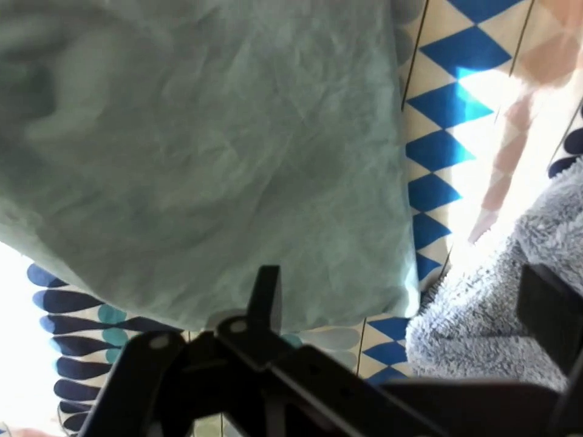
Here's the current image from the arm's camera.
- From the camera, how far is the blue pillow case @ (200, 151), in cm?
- Close to 22.1 cm.
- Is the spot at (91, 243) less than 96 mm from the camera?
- No
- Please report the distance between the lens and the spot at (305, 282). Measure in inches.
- 10.4 in, roughly.
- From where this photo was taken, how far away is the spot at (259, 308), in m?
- Its depth is about 0.128 m.
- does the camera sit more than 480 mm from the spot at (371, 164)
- No
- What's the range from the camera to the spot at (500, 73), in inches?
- The spot at (500, 73) sits about 7.8 in away.
